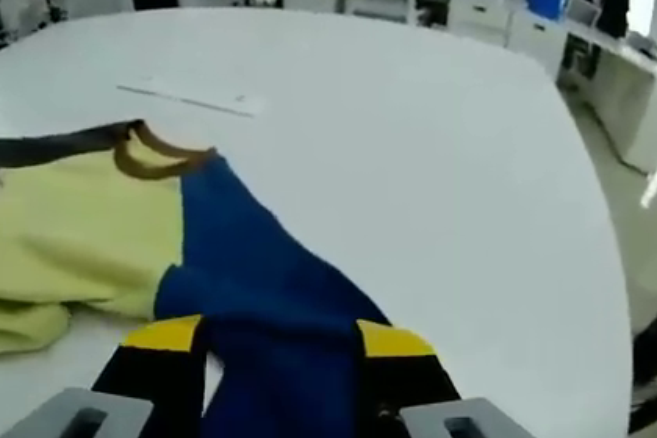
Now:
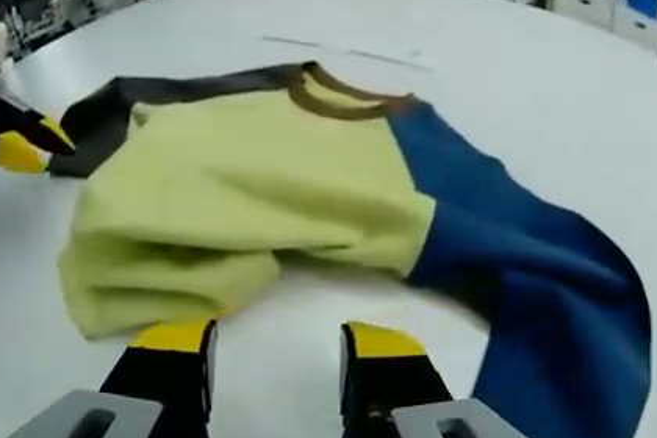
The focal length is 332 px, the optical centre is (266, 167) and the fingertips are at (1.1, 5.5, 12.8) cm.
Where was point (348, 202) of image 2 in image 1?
[107, 266]
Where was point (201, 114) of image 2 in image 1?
[44, 177]
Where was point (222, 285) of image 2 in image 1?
[34, 327]
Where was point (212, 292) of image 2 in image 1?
[28, 332]
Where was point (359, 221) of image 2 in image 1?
[115, 281]
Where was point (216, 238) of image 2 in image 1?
[25, 294]
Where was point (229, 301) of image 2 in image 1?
[40, 338]
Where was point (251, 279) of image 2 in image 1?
[51, 322]
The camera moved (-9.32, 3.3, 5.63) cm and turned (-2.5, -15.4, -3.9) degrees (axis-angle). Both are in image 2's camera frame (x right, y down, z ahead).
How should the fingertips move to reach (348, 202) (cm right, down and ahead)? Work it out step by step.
Match in image 1: (107, 266)
Lens distortion: too large to triangulate
Depth by eye ≈ 15.8 cm
Right of the camera = (x - centre x) · depth / focal length = (348 - 266) · 15.8 / 332 = 3.9 cm
Down from the camera = (y - centre y) · depth / focal length = (202 - 167) · 15.8 / 332 = 1.7 cm
Offset = (right, down, depth) - fingertips = (3.9, 1.7, 15.8) - (1.1, 5.5, 12.8) = (2.8, -3.8, 3.0) cm
Between the fingers? no
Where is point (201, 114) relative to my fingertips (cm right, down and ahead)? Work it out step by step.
Match in image 1: (44, 177)
Lens distortion: too large to triangulate
Depth by eye ≈ 24.0 cm
Right of the camera ≈ -4.9 cm
Down from the camera ≈ -3.9 cm
Offset = (right, down, depth) - fingertips = (-4.9, -3.9, 24.0) - (1.1, 5.5, 12.8) = (-6.0, -9.4, 11.2) cm
Between the fingers? no
